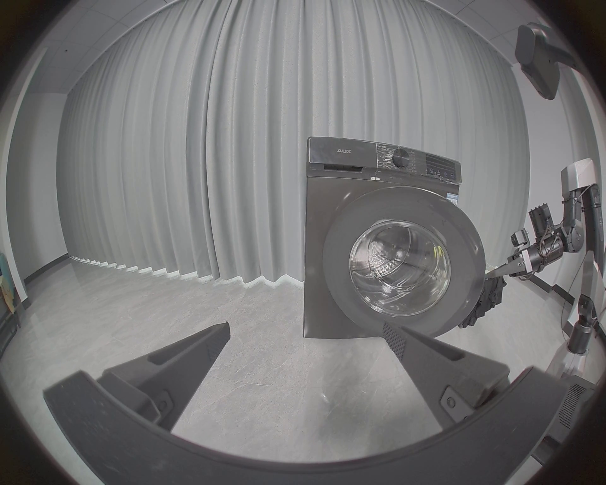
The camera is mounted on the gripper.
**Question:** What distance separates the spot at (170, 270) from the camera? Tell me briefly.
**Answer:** The range from the camera to the spot at (170, 270) is 1.170 m.

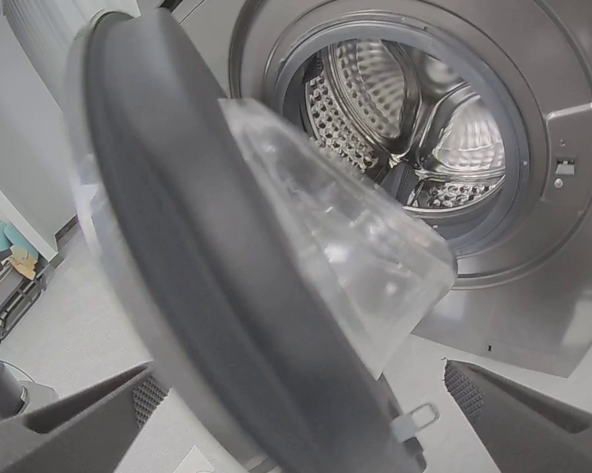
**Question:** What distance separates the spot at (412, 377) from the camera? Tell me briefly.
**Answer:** The range from the camera to the spot at (412, 377) is 0.561 m.

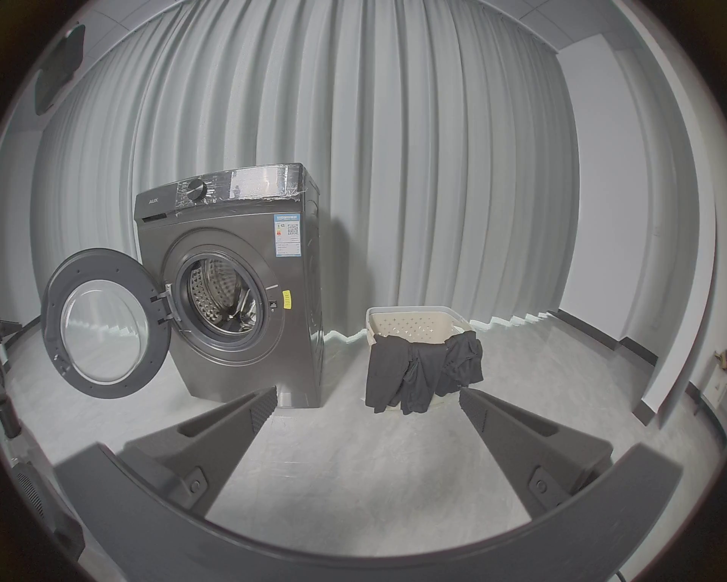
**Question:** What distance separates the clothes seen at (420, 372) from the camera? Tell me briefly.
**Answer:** The range from the camera to the clothes seen at (420, 372) is 0.566 m.

